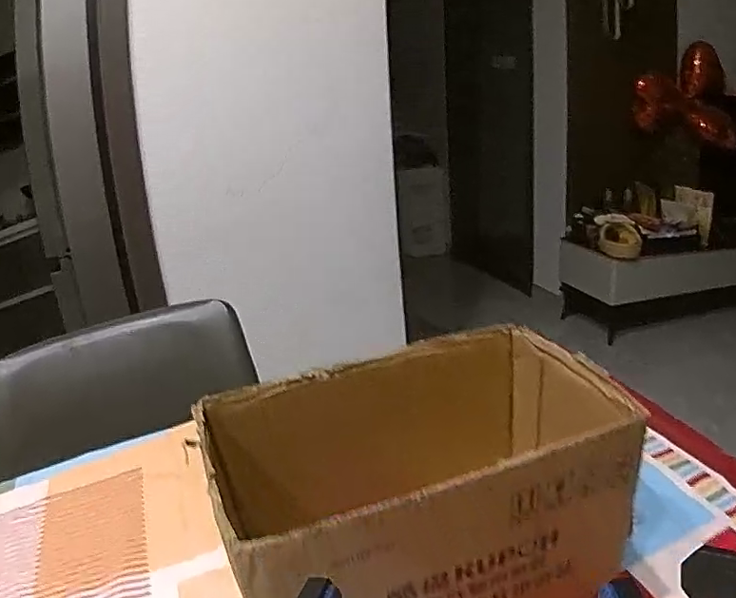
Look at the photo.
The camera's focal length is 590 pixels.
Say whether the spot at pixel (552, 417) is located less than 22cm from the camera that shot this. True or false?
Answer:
false
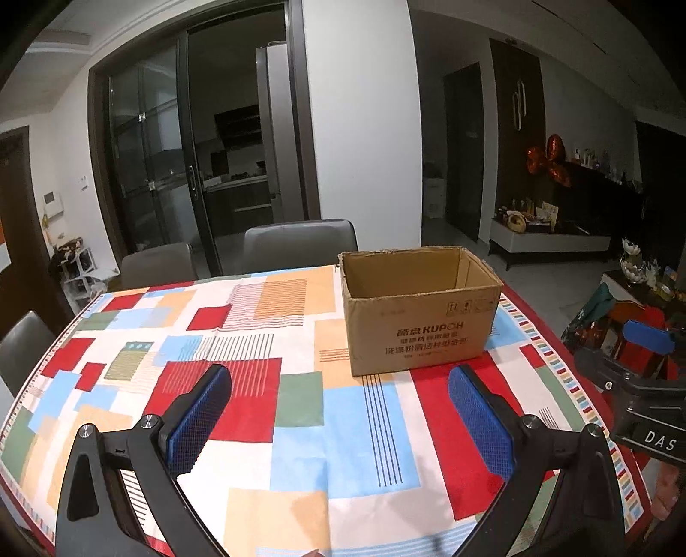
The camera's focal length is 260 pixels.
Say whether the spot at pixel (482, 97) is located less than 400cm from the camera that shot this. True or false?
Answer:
true
